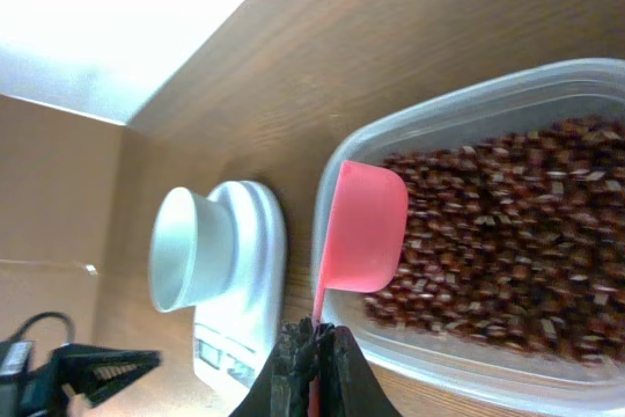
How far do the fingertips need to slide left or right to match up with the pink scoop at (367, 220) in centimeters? 1.3 cm to the right
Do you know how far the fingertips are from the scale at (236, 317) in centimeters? ~29.3 cm
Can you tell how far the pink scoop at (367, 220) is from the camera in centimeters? ~11.3 cm
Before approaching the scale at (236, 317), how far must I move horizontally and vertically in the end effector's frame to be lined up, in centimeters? 8.7 cm to the left / 17.8 cm down
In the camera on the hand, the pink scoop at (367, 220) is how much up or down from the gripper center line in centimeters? 2.1 cm up
